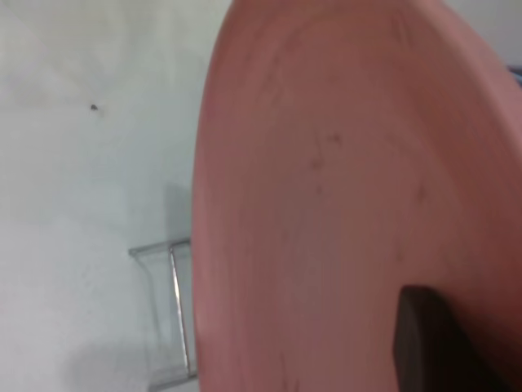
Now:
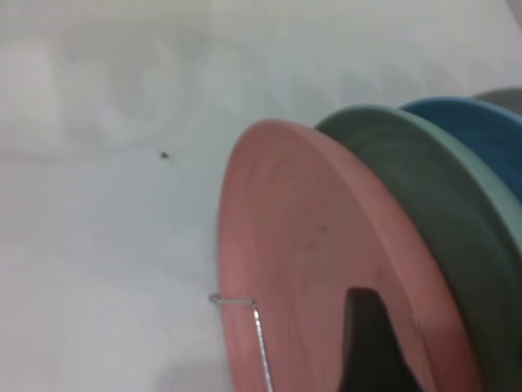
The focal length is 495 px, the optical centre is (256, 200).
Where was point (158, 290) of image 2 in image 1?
[79, 236]
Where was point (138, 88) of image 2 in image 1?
[71, 39]
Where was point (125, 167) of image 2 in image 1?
[52, 115]
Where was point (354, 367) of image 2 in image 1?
on the gripper
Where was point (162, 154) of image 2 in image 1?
[92, 106]
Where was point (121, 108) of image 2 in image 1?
[52, 56]
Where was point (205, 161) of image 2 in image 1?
[134, 117]
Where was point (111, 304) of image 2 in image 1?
[30, 245]
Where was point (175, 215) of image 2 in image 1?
[101, 166]
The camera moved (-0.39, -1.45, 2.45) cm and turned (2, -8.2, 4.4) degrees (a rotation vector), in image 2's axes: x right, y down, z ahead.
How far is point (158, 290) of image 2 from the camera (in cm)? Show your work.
In image 1: (79, 236)
Lens distortion: small
Corrected for the turn = (79, 236) rotated by (-2, 8.2, -4.4) degrees = (159, 262)
Parallax in y = 262 - 290 = -28 px
Pixels from centre = 262 - 200 = 62 px
Depth = (focal length × move down - pixels from centre × move ahead) / parallax = (495 × (-1.45) - 62 × 2.45) / (-28) = (-717.75 - 151.9) / (-28) = -869.65 / (-28) = 31.1 cm
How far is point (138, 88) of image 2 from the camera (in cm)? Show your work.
In image 1: (71, 39)
Lens distortion: small
Corrected for the turn = (71, 39) rotated by (-2, 8.2, -4.4) degrees = (139, 76)
Parallax in y = 76 - 88 = -12 px
Pixels from centre = 76 - 200 = -124 px
Depth = (focal length × move down - pixels from centre × move ahead) / parallax = (495 × (-1.45) - (-124) × 2.45) / (-12) = (-717.75 - (-303.8)) / (-12) = -413.95 / (-12) = 34.5 cm
